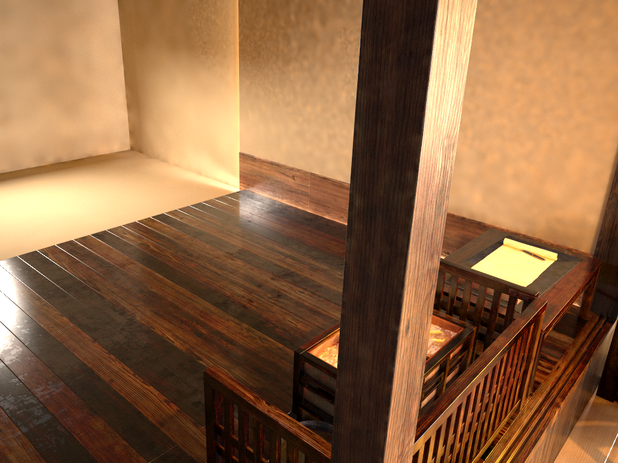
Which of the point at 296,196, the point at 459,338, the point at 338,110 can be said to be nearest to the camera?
the point at 459,338

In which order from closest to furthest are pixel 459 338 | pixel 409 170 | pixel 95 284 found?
pixel 409 170
pixel 459 338
pixel 95 284

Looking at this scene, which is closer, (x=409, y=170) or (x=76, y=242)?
(x=409, y=170)

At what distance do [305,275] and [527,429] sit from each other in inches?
58.5

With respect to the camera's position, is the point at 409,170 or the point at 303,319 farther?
the point at 303,319

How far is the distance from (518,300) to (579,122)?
42.3 inches

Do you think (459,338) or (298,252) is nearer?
(459,338)

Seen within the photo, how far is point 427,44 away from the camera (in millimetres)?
652

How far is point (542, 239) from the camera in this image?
3023 mm

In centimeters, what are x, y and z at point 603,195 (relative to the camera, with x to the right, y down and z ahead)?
(152, -11, 275)

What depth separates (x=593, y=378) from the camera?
2787mm

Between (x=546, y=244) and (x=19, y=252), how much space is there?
126 inches

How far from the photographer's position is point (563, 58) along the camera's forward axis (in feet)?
8.90

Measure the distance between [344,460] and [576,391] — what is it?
6.27 ft

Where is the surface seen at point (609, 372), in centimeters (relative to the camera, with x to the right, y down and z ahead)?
(161, 84, 286)

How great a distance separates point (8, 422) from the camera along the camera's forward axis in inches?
78.8

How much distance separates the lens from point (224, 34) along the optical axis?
439 centimetres

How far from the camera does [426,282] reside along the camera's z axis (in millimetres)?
826

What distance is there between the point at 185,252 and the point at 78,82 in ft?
8.81

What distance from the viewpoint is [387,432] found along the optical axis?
2.85 ft

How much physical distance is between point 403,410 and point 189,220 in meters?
3.20

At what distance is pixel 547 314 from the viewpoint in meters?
2.23

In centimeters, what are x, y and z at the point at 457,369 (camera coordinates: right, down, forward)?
(62, 64, 225)
